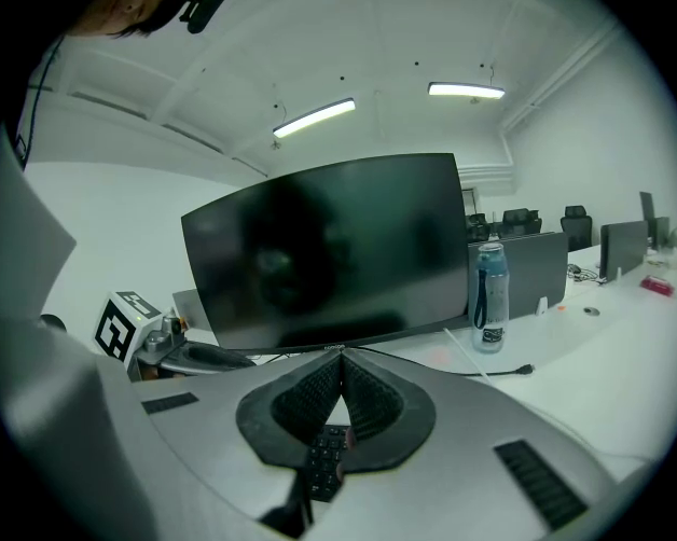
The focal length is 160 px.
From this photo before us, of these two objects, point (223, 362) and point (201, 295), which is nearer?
point (223, 362)

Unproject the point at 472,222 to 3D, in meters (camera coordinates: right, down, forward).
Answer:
(2.231, -0.800, 2.173)

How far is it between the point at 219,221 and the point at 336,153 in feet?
11.40

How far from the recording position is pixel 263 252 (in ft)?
0.96

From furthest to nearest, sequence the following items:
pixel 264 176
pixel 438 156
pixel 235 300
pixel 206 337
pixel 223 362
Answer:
pixel 264 176
pixel 206 337
pixel 235 300
pixel 438 156
pixel 223 362

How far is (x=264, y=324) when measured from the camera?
328 mm

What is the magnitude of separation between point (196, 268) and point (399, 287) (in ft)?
1.46

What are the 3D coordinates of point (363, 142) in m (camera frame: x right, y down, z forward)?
(0.488, -2.533, 2.699)

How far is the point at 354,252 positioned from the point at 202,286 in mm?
354

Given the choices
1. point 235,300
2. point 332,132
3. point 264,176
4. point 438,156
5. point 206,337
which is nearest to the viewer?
point 438,156

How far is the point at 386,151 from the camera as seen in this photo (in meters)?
2.64

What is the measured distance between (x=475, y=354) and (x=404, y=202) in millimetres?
400

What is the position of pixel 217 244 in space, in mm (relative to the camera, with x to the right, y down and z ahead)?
(-253, -55, 292)

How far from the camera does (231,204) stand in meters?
0.28

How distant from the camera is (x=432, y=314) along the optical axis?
31.1 cm

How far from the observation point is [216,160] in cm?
215.4

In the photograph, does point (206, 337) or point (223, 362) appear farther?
point (206, 337)

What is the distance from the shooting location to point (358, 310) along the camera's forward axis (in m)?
0.31

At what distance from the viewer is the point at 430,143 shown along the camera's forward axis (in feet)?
7.77

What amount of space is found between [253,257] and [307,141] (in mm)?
3581

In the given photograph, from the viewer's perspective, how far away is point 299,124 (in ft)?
5.78

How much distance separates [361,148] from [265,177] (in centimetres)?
231.6

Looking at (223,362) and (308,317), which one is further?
(308,317)
